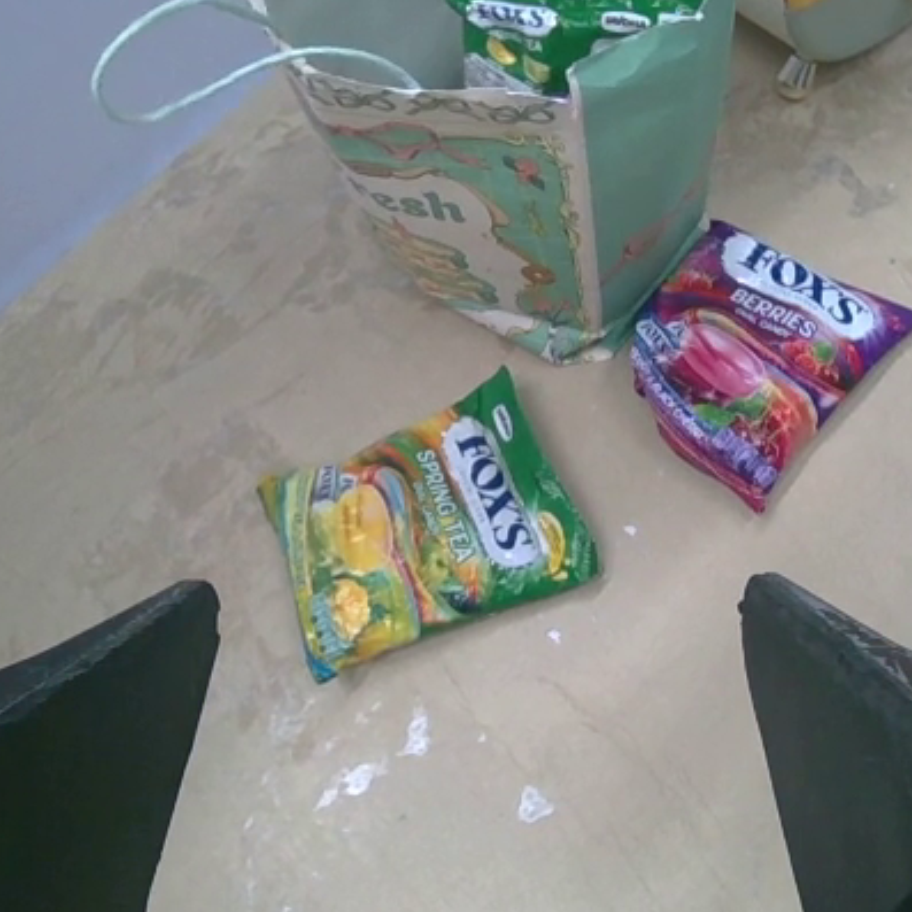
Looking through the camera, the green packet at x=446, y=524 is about 48 centimeters away.
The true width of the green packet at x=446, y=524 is 15 centimeters.
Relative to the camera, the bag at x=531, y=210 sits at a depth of 42 centimeters.
